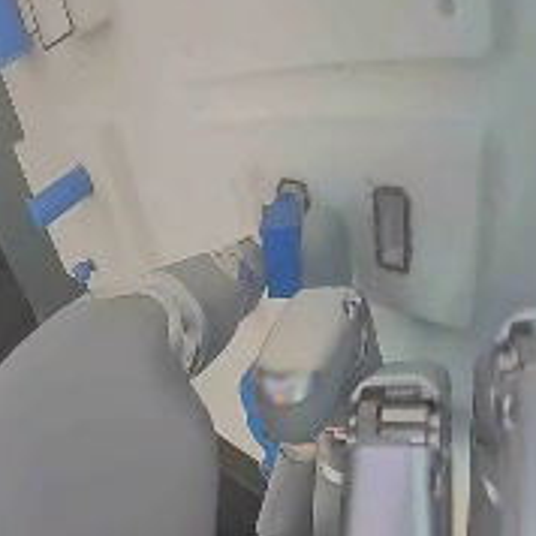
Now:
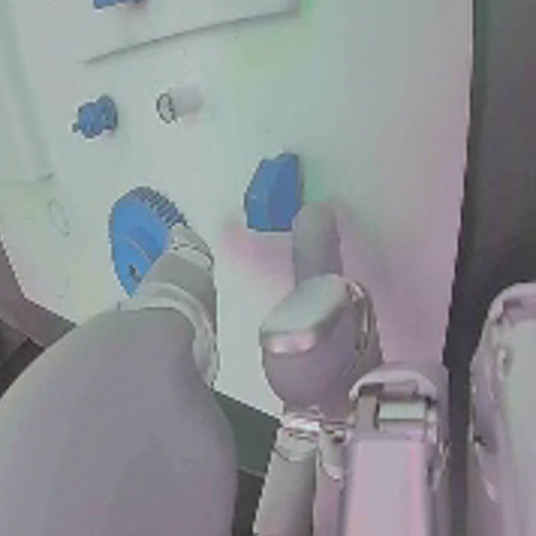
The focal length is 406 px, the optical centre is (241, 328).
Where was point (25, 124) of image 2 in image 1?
[149, 273]
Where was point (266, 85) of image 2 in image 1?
[423, 358]
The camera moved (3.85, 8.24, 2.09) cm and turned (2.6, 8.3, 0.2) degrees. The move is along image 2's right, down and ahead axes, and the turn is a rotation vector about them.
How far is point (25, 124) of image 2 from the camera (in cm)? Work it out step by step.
Match in image 1: (149, 273)
Lens distortion: too large to triangulate
Depth ≈ 21.4 cm
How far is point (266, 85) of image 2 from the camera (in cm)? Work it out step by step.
Match in image 1: (423, 358)
Lens distortion: too large to triangulate
Depth ≈ 13.1 cm
